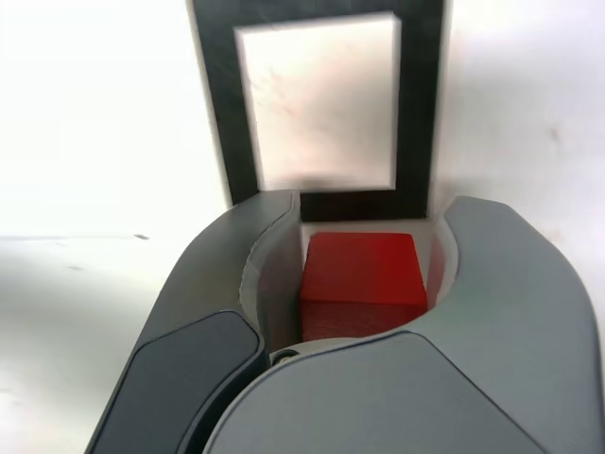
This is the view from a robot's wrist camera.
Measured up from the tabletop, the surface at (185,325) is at 4.4 inches.
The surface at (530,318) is 4.4 inches above the tabletop.
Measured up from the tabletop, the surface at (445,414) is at 5.1 inches.
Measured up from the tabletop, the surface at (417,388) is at 4.9 inches.
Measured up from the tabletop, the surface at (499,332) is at 4.5 inches.
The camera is 6.4 inches above the tabletop.
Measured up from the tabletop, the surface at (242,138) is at 0.0 inches.
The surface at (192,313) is 4.2 inches above the tabletop.
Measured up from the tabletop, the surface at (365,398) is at 5.0 inches.
